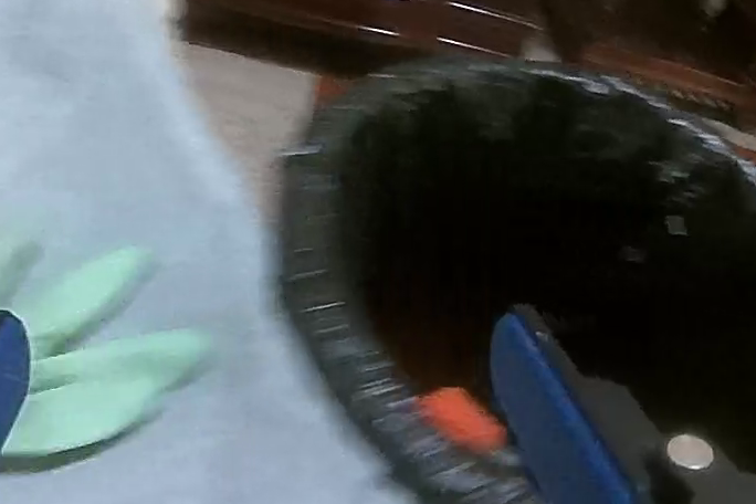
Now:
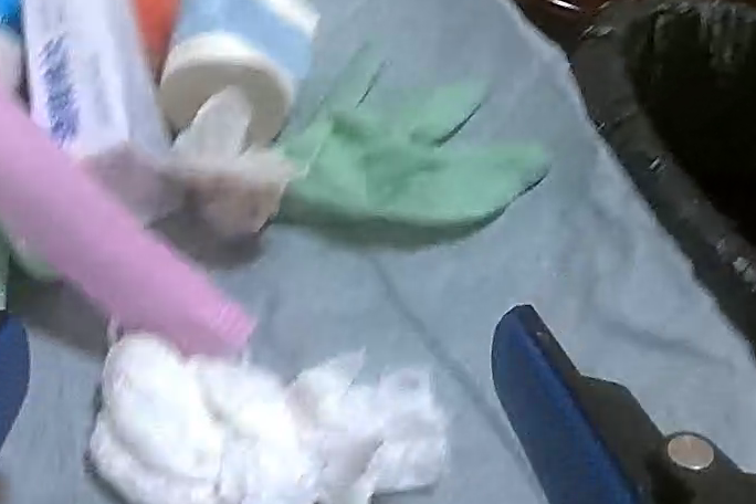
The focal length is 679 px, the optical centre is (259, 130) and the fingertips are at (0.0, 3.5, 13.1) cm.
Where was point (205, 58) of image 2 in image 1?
out of view
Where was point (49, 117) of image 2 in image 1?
out of view
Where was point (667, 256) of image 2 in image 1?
[344, 462]
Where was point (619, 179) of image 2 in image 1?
[290, 364]
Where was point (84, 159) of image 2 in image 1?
out of view
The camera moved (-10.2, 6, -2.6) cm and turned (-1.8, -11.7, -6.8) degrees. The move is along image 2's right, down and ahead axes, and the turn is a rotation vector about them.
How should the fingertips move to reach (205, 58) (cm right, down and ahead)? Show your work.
Match in image 1: out of view, so can't triangulate
Depth ≈ 24.0 cm
Right of the camera = (x - centre x) · depth / focal length = (205 - 259) · 24.0 / 679 = -1.9 cm
Down from the camera = (y - centre y) · depth / focal length = (58 - 130) · 24.0 / 679 = -2.5 cm
From the fingertips = (right, down, depth) - fingertips = (-1.9, -2.5, 24.0) - (0.0, 3.5, 13.1) = (-1.9, -6.0, 10.9) cm
If I closed now, would that point be between the fingertips? no
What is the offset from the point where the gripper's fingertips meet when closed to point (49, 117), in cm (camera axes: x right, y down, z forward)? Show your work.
Match in image 1: out of view, so can't triangulate
Depth ≈ 20.3 cm
Right of the camera ≈ -6.5 cm
Down from the camera ≈ -0.4 cm
From the fingertips = (right, down, depth) - fingertips = (-6.5, -0.4, 20.3) - (0.0, 3.5, 13.1) = (-6.5, -3.9, 7.2) cm
If I closed now, would that point be between the fingertips? no
